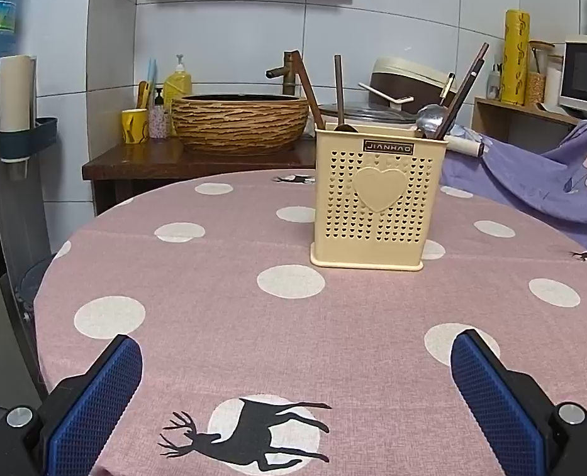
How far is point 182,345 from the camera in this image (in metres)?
0.300

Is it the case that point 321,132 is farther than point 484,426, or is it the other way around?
point 321,132

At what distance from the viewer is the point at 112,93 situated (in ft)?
3.315

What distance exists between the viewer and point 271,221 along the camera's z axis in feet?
1.827

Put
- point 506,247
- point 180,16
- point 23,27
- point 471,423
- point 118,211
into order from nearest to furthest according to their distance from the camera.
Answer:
point 471,423, point 506,247, point 118,211, point 23,27, point 180,16

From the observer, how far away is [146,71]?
1186 millimetres

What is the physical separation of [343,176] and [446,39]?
120.5cm

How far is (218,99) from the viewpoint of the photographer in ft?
3.734

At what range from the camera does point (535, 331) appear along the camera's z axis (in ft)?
1.049

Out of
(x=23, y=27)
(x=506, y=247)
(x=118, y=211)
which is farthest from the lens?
(x=23, y=27)

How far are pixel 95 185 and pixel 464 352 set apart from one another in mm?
1028

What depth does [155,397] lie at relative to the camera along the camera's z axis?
24.4cm

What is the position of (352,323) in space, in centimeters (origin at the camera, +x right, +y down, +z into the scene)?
(5.3, 7.8, 34.2)

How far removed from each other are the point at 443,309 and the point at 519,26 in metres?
1.258

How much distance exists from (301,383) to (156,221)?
36.0 centimetres

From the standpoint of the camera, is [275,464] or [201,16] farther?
[201,16]

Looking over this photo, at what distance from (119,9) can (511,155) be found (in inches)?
48.34

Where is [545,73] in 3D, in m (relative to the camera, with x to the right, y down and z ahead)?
(0.878, -0.568, 1.045)

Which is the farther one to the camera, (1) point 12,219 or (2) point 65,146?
(2) point 65,146

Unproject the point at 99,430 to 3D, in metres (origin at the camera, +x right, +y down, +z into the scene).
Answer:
(-0.049, 0.049, 0.081)

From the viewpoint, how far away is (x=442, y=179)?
2.985 ft

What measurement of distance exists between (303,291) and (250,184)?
38.5 cm

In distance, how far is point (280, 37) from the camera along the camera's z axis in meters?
1.194
